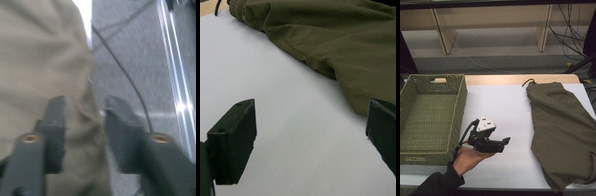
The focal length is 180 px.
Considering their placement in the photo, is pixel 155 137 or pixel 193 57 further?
pixel 193 57

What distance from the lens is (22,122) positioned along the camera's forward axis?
123 millimetres

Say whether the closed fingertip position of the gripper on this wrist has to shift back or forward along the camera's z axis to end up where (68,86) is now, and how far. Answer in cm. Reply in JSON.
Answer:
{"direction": "forward", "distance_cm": 3.1}

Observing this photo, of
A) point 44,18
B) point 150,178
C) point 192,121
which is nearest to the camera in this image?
point 150,178

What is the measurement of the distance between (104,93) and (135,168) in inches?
32.75

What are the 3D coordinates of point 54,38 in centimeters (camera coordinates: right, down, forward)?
(-4.0, -5.5, 15.7)

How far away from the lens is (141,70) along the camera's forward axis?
3.238ft

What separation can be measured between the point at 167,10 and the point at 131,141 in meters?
1.240

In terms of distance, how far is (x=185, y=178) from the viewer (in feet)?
0.184

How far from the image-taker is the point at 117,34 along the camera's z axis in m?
1.011

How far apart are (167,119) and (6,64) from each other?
92.3cm

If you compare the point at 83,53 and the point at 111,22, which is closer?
the point at 83,53

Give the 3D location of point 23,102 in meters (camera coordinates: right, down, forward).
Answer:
(-0.056, 0.003, 0.127)

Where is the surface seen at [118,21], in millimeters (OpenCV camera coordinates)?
(114, -433, 1035)

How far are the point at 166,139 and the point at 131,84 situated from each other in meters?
0.892

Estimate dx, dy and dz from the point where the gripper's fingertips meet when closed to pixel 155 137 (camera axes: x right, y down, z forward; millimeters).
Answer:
(32, 10, -36)

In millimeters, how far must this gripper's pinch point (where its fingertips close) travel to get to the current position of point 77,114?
23

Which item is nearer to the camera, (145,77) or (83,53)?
(83,53)

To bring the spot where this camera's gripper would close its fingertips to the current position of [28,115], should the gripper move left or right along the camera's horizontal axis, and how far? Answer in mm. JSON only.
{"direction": "left", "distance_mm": 42}

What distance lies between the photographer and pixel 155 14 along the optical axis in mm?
1106

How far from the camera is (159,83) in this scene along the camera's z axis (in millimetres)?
991

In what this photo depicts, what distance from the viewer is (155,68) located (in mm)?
1007

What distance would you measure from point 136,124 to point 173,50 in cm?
109.3

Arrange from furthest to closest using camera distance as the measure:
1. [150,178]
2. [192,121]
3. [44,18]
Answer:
[192,121], [44,18], [150,178]

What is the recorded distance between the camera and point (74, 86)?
143mm

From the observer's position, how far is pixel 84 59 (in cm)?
16.1

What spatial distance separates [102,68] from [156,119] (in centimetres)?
37.2
